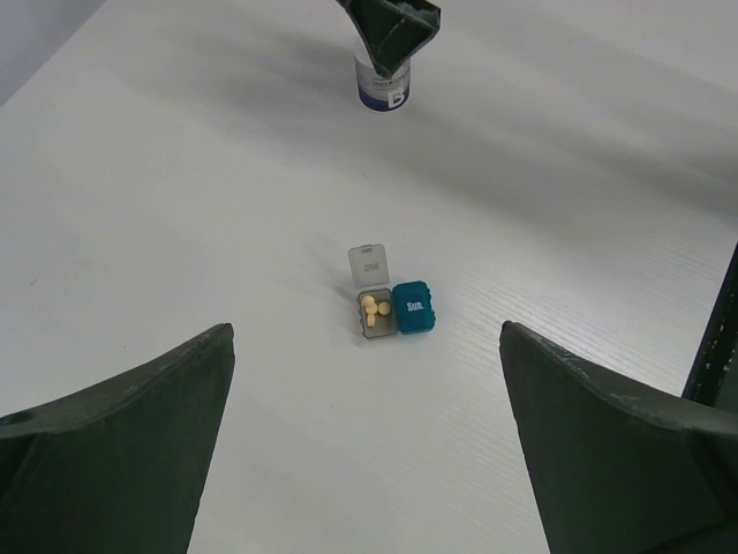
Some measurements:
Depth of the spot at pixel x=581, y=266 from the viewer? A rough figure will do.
Approx. 0.38 metres.
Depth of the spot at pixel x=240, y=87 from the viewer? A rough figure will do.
Approx. 0.46 metres.
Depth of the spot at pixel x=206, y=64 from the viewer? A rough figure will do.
Approx. 0.47 metres.
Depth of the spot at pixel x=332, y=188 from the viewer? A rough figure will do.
Approx. 0.42 metres.
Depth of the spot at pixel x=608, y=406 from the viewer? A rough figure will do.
Approx. 0.08 metres.
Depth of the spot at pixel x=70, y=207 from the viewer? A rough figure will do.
Approx. 0.43 metres.
